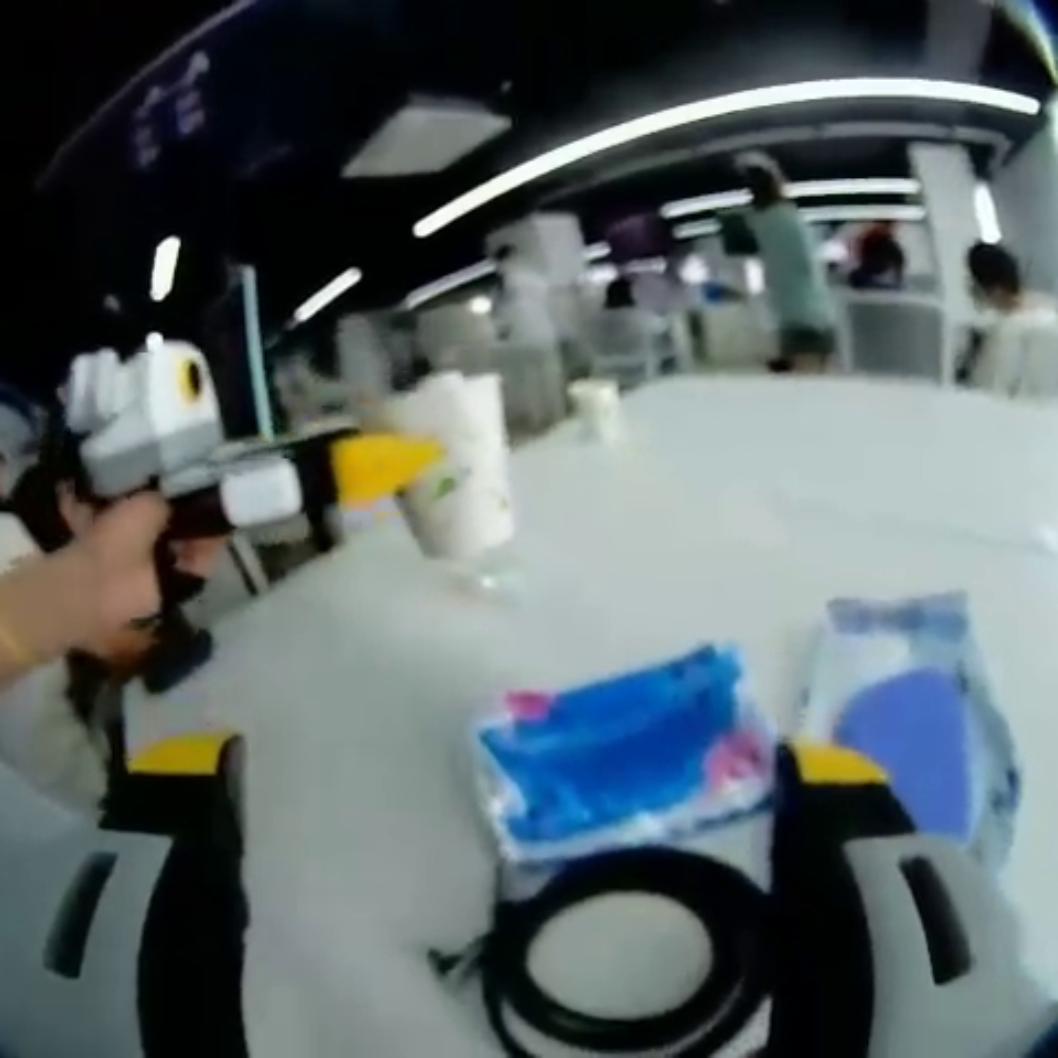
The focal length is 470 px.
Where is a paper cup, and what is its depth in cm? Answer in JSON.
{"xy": [461, 463], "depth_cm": 21.4}
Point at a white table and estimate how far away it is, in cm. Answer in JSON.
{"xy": [836, 486], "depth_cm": 37.7}
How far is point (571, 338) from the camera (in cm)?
326.8
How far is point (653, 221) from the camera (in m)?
2.670
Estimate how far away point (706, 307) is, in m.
4.126
